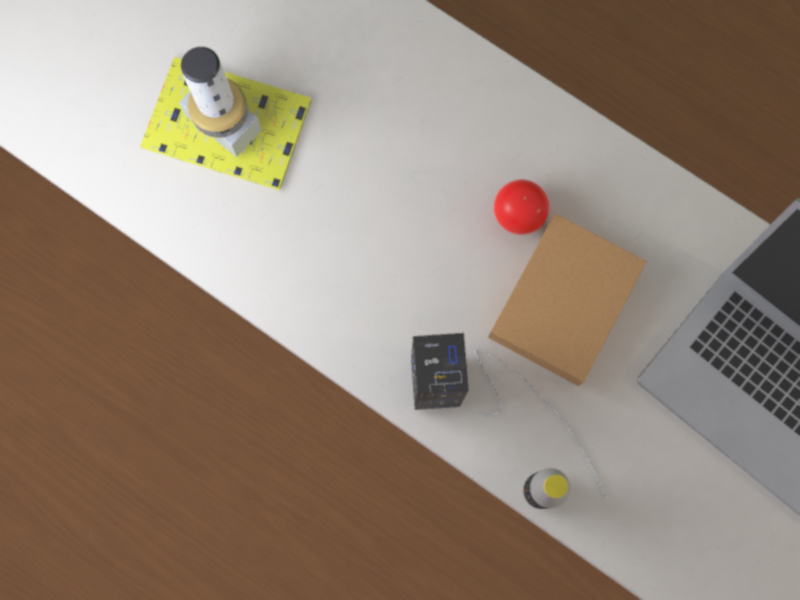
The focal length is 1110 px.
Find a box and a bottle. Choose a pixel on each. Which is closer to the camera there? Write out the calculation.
Box: at (567, 300), depth: about 160.5 cm
Bottle: at (546, 489), depth: about 143.9 cm
Depths: 143.9 < 160.5
Closer: bottle
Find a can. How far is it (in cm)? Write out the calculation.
Location: (207, 81)
Opposite edges: (190, 90), (224, 74)
Apparent size = sqrt((224 - 190)^2 + (90 - 74)^2) = 38 px
Physical size: about 5.1 cm
Depth = focal length * physical size / apparent size = 1110 * 5.1 / 38 = 149.0 cm
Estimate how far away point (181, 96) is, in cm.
170.9
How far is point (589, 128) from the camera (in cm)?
171.2
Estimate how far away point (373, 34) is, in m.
1.742
